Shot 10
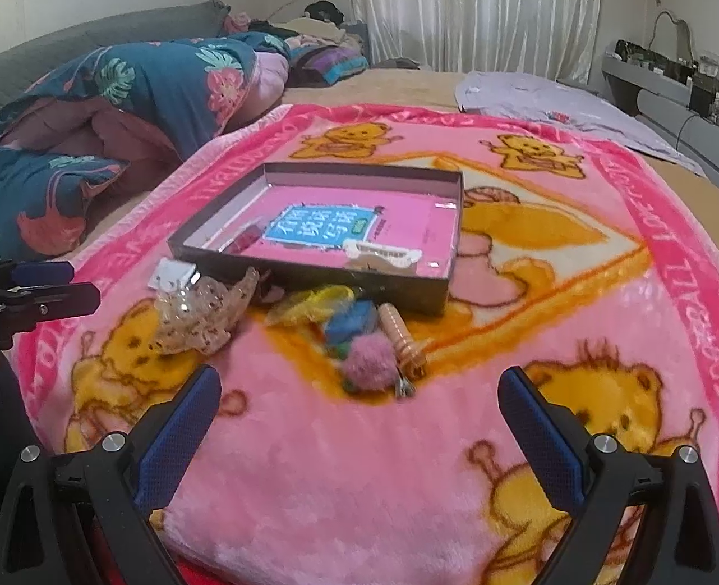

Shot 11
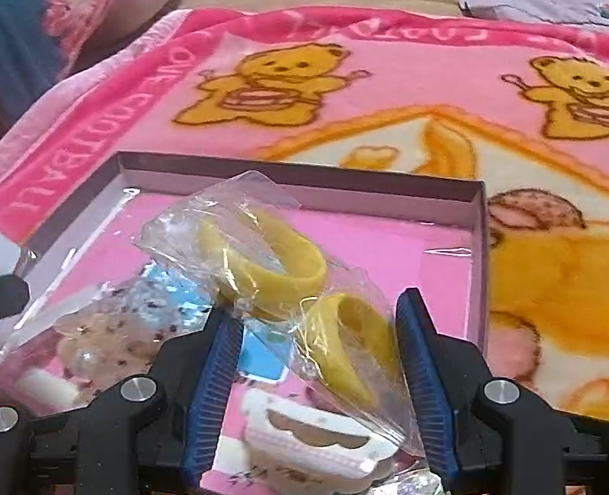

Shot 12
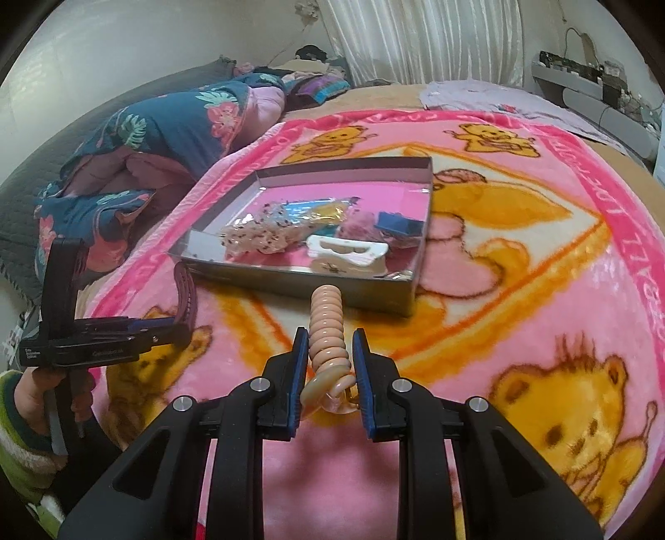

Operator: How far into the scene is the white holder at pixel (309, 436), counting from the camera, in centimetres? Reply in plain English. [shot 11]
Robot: Along the camera's viewing axis, the white holder at pixel (309, 436) is 20.0 cm out.
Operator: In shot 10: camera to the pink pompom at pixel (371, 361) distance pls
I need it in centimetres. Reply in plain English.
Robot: Measured from the camera, the pink pompom at pixel (371, 361) is 22.0 cm away.
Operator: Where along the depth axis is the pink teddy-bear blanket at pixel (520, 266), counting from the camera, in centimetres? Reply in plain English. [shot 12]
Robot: Measured from the camera, the pink teddy-bear blanket at pixel (520, 266) is 18.7 cm away.
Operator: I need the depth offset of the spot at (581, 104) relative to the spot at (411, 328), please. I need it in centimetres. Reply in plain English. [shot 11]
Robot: Behind the spot at (411, 328), at a greater camera distance, sits the spot at (581, 104), by 31.9 cm.
